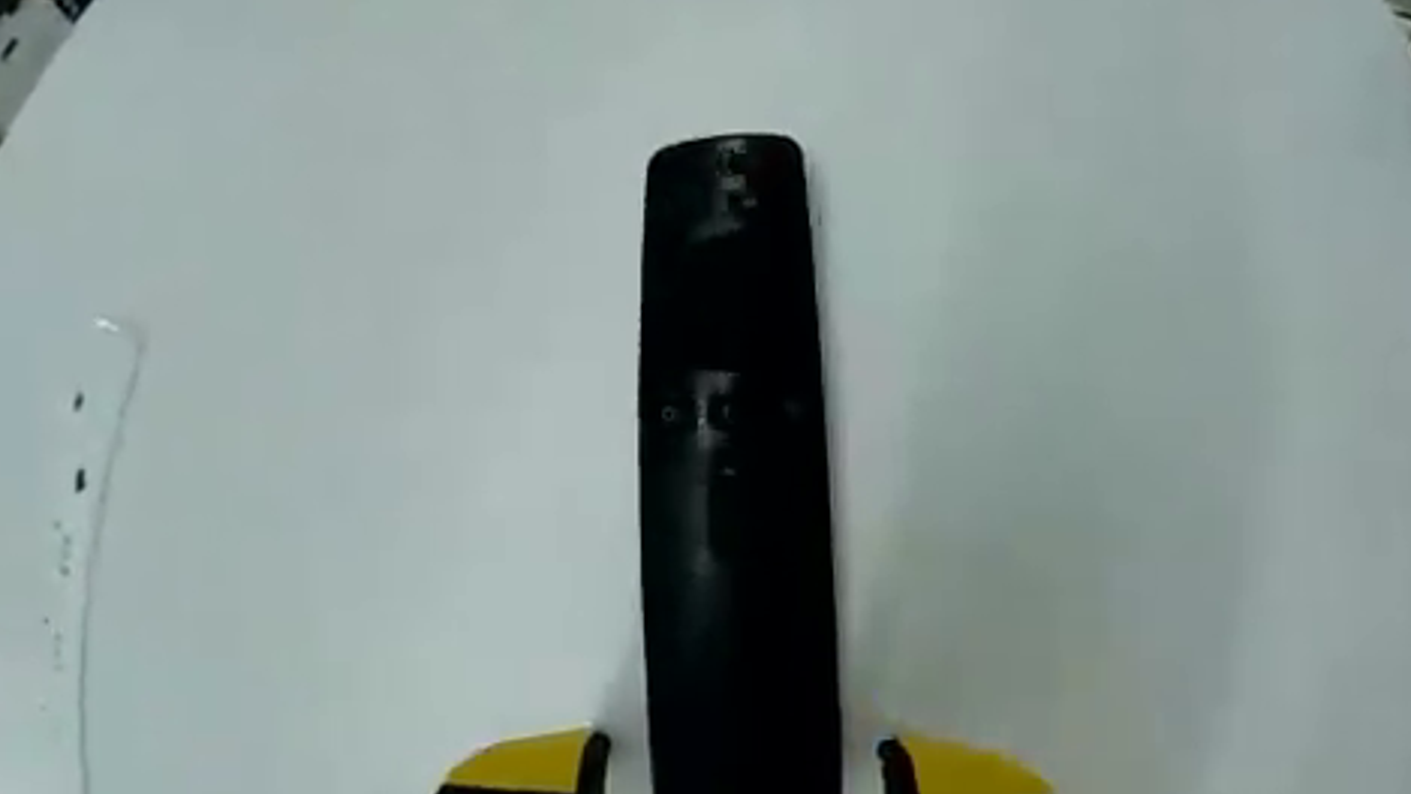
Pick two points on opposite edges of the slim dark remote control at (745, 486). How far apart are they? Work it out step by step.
True size ≈ 3.5 cm
Edges: (643, 491), (829, 482)
Apparent size = sqrt((829 - 643)^2 + (491 - 482)^2) = 186 px
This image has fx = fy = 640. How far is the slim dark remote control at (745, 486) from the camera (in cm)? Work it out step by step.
Depth = focal length * true size / apparent size = 640 * 3.5 / 186 = 12.0 cm
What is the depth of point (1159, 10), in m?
0.18
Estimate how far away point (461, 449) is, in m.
0.14
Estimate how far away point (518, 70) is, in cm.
16.8
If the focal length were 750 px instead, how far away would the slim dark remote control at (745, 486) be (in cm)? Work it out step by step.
Depth = focal length * true size / apparent size = 750 * 3.5 / 186 = 14.1 cm
